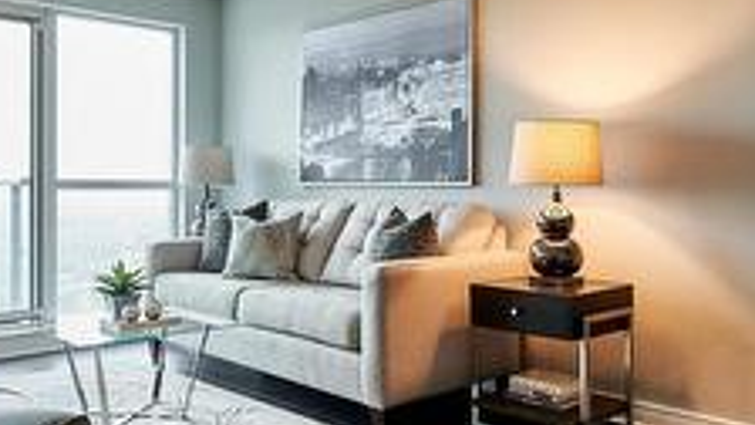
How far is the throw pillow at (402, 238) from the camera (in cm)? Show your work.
Opposite edges: (366, 241), (439, 236)
True size ≈ 34.4 cm
Apparent size = sqrt((439 - 366)^2 + (241 - 236)^2) = 73 px
Focal length ≈ 790 px
Distance = focal length * true size / apparent size = 790 * 34.4 / 73 = 372.3 cm
